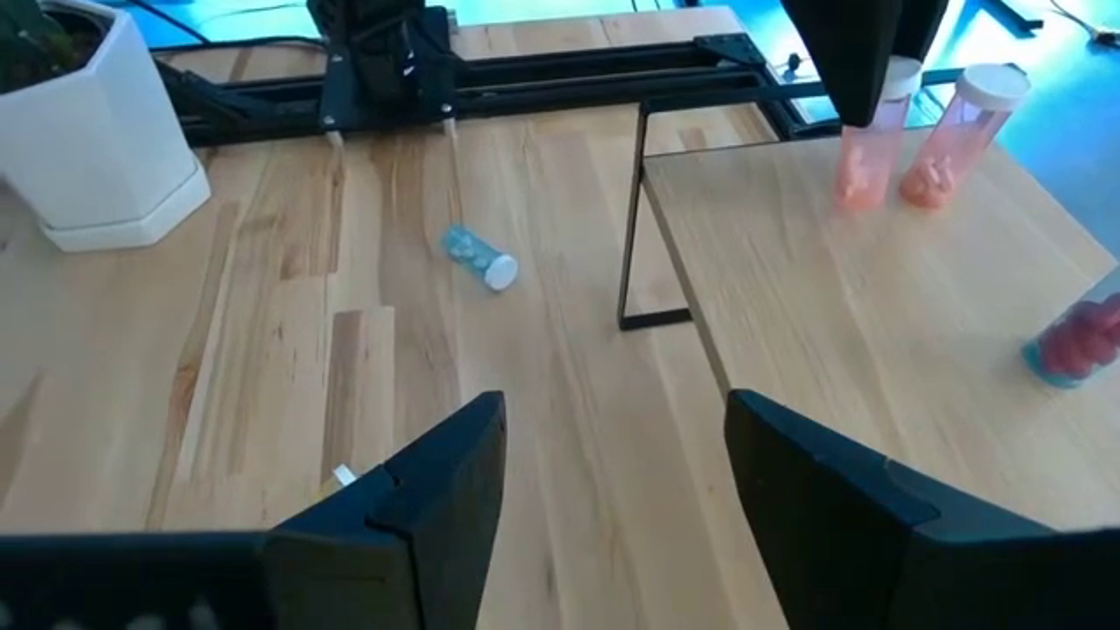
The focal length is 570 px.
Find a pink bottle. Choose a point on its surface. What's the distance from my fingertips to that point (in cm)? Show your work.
Where the fingertips would meet: pixel (626, 411), depth ≈ 10.9 cm
Pink bottle: pixel (993, 86), depth ≈ 23.1 cm
Forward = object depth - fingertip depth = 23.1 - 10.9 = 12.2 cm
Right of the fingertips ≈ 16.3 cm
Down from the fingertips ≈ -11.3 cm
Distance = √(forward² + right² + down²) = √(12.2² + 16.3² + (-11.3)²) = 23.3 cm
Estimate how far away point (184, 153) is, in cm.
45.4
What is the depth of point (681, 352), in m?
0.397
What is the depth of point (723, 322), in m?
0.232
